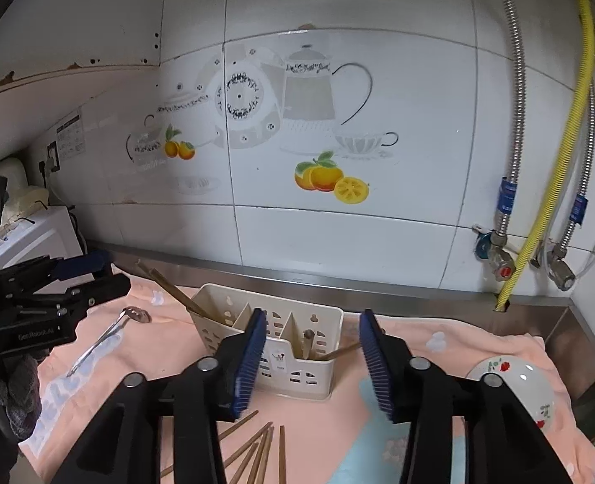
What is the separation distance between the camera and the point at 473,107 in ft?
0.753

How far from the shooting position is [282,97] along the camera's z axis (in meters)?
0.292

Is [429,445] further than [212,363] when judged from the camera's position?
No

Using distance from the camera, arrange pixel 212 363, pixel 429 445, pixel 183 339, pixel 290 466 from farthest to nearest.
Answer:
pixel 183 339 > pixel 290 466 > pixel 212 363 > pixel 429 445

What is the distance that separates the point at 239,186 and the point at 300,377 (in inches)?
10.99

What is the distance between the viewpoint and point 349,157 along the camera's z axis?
0.309 meters

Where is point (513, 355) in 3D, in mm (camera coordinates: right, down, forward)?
(369, 192, 294)

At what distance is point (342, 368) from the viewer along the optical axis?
14.68 inches

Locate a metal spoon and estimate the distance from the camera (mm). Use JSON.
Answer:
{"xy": [138, 314], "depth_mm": 441}

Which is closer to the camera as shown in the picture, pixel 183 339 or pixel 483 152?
pixel 483 152

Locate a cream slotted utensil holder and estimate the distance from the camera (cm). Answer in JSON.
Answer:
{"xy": [311, 375], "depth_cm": 29.0}

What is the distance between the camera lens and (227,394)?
6.9cm

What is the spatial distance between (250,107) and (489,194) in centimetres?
34.2

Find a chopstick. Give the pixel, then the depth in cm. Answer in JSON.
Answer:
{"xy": [338, 351], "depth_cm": 24.0}

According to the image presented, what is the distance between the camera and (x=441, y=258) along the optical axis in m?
0.336

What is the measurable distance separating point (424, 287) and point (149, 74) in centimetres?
56.9

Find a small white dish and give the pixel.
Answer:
(517,381)

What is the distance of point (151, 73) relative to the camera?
0.307 m

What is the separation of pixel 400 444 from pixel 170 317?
1.523 feet

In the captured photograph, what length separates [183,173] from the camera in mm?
383

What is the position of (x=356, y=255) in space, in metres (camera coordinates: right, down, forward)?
(0.086, 0.019, 0.372)
